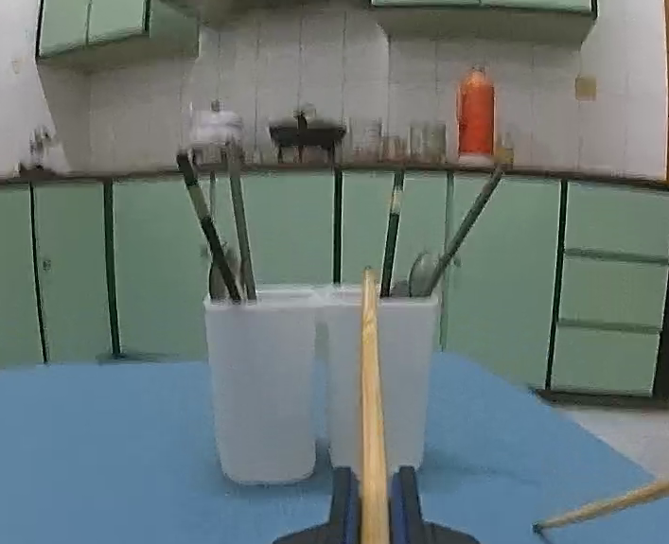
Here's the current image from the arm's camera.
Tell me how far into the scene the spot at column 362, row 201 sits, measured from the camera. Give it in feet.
6
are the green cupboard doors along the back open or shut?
shut
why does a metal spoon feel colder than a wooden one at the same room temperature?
metal conducts heat away from your hand faster than wood does.
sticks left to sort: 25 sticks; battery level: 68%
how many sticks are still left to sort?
25 sticks
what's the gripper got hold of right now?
a thin light wooden stick
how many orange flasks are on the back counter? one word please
one
